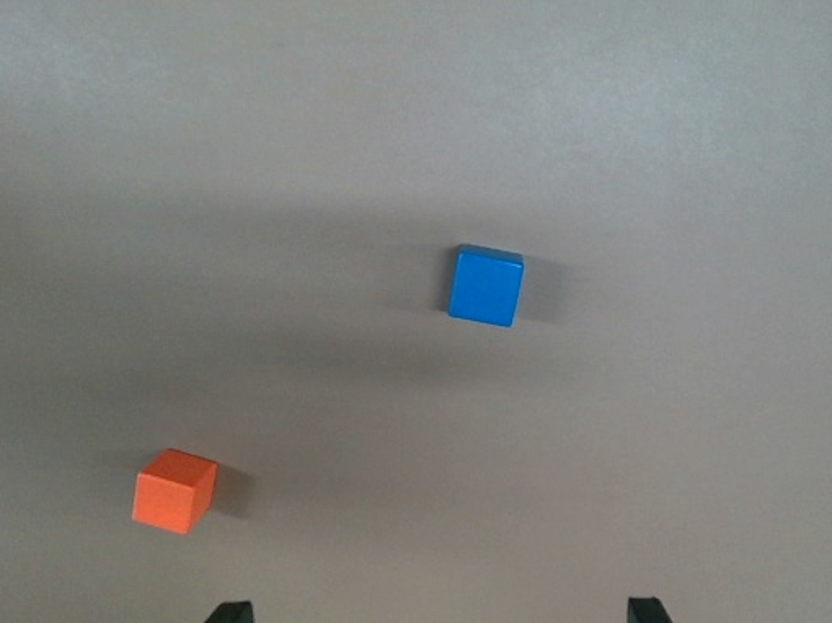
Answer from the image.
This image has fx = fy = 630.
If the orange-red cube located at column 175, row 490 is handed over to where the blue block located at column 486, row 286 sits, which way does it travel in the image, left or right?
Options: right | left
right
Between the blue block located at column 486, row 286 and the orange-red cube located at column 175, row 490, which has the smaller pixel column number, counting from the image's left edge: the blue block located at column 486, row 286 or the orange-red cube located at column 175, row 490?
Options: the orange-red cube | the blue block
the orange-red cube
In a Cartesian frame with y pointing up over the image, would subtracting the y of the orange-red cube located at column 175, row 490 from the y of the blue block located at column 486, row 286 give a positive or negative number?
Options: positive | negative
positive
